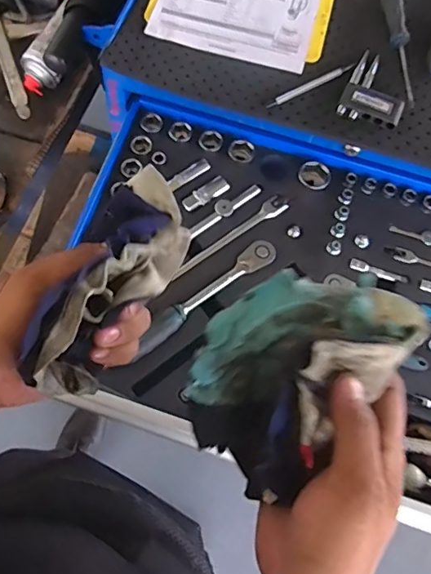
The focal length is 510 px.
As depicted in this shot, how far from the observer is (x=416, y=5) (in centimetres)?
69.5

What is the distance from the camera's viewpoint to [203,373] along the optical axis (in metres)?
0.33

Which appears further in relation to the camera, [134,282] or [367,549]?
[134,282]

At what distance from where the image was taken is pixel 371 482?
0.924ft

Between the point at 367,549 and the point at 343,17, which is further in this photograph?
the point at 343,17

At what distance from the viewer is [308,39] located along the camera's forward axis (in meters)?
0.66

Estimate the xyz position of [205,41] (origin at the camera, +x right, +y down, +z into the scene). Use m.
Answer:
(-0.013, -0.320, 0.649)

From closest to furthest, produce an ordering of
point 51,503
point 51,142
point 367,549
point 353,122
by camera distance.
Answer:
point 367,549, point 51,503, point 353,122, point 51,142

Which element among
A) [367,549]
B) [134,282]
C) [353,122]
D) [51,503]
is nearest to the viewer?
[367,549]

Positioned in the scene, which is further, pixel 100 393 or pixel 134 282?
pixel 100 393

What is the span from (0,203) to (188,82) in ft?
1.04

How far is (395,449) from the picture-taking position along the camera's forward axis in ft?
1.04

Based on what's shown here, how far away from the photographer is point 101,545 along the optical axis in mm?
442

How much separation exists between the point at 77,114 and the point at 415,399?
59.6 centimetres

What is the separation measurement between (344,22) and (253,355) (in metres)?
0.55

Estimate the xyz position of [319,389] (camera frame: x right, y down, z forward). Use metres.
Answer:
(0.059, 0.058, 0.303)

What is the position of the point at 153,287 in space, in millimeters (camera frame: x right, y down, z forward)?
(-39, 0, 324)

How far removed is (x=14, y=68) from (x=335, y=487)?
75.4 centimetres

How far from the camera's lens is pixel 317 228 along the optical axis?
666 mm

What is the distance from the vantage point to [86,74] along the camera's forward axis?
74.3cm

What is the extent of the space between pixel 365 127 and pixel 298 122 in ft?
0.26

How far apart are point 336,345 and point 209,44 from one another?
0.50 metres

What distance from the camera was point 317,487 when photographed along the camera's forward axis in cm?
29.4
